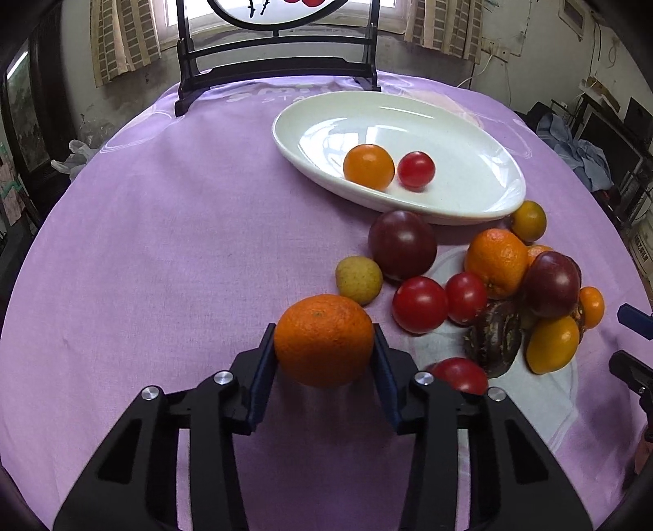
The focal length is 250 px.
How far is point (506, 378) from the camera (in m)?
0.110
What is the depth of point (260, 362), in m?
0.089
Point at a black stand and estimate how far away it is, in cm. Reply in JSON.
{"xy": [194, 83], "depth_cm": 33.2}
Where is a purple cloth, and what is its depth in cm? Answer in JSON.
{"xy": [187, 237], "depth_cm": 16.0}
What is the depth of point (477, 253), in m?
0.127
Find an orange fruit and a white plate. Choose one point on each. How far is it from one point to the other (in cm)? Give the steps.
Orange fruit: pixel (325, 334), depth: about 9.5 cm
White plate: pixel (479, 183), depth: about 20.5 cm
Difference in the image plane: about 19.0 cm
Depth difference = 20.5 - 9.5 = 11.0 cm
Total distance = sqrt(difference in the image plane^2 + depth difference^2) = sqrt(19.0^2 + 11.0^2) = 22.0 cm
